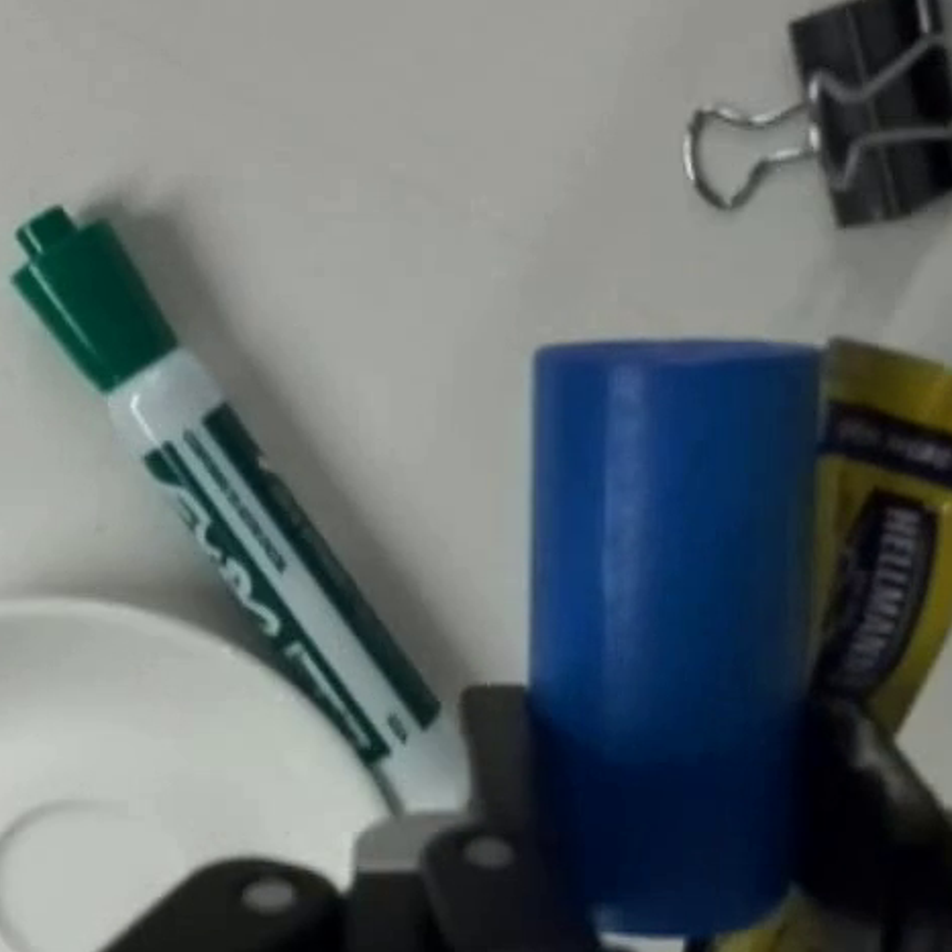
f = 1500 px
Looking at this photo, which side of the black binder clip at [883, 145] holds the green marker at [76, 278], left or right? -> left
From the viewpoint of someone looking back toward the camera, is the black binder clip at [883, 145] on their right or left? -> left
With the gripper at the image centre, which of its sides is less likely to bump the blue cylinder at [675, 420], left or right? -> left
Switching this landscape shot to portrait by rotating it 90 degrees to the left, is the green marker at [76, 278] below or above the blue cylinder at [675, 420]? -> below
